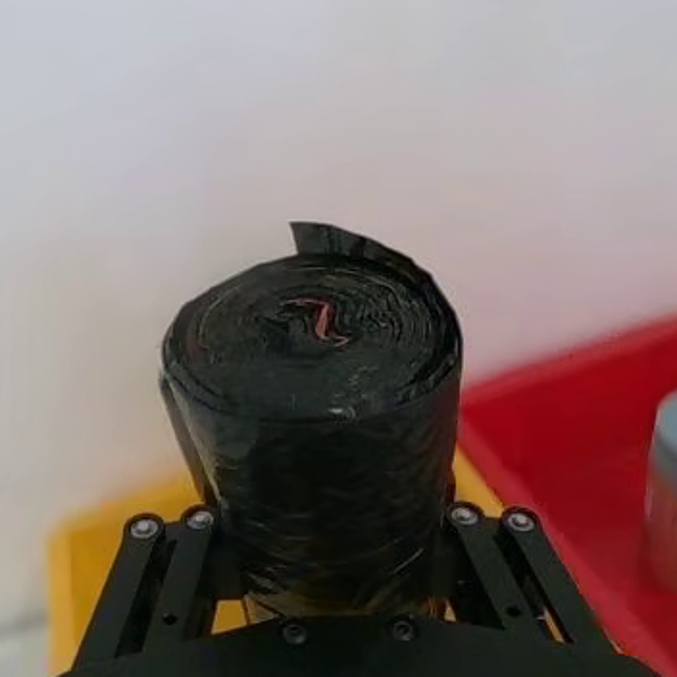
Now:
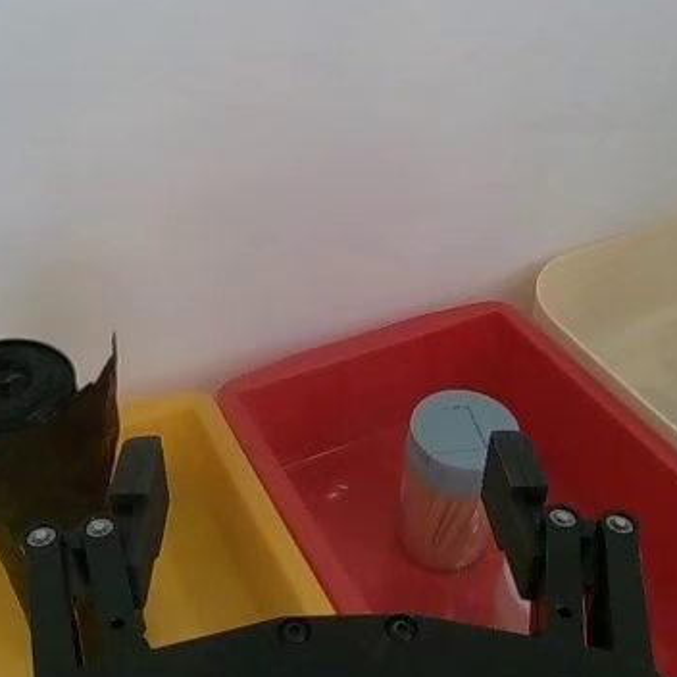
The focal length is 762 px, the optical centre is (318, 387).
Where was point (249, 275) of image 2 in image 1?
[461, 285]
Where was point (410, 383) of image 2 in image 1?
[639, 397]
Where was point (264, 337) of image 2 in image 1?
[477, 352]
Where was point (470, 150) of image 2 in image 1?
out of view
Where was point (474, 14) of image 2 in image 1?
out of view
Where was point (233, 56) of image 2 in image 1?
[442, 52]
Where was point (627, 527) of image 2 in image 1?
on the gripper
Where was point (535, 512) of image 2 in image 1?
on the gripper
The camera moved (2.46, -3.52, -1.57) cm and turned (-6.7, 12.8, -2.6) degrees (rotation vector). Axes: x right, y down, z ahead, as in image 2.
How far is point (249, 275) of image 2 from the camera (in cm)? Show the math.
Same point in image 1: (461, 285)
Lens distortion: small
With the camera's turn undone = (461, 285) rotated by (6.7, -12.8, 2.6) degrees = (297, 198)
Parallax in y = 198 - 275 = -77 px
Pixels from centre = 198 - 387 = -189 px
Depth = (focal length * move down - pixels from centre * move ahead) / parallax = (762 * (-3.52) - (-189) * (-1.57)) / (-77) = (-2682.24 - 296.73) / (-77) = -2978.97 / (-77) = 38.7 cm
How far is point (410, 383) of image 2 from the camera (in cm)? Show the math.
Same point in image 1: (639, 397)
Lens distortion: small
With the camera's turn undone = (639, 397) rotated by (6.7, -12.8, 2.6) degrees = (455, 320)
Parallax in y = 320 - 383 = -63 px
Pixels from centre = 320 - 387 = -67 px
Depth = (focal length * move down - pixels from centre * move ahead) / parallax = (762 * (-3.52) - (-67) * (-1.57)) / (-63) = (-2682.24 - 105.19) / (-63) = -2787.43 / (-63) = 44.2 cm
